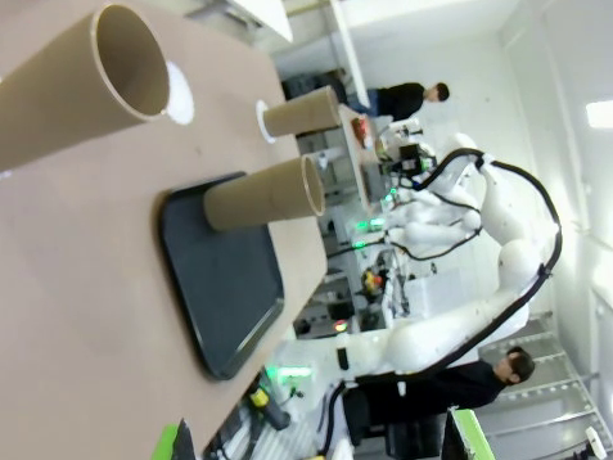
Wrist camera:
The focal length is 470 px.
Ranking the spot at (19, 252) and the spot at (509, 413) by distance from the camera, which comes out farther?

The spot at (509, 413).

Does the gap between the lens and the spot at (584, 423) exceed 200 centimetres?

Yes.

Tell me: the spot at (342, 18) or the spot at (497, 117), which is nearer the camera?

The spot at (342, 18).

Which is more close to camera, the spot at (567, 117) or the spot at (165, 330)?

The spot at (165, 330).

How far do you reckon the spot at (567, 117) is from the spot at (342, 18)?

Approx. 218 centimetres.

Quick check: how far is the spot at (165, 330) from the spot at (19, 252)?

Approx. 21 centimetres.

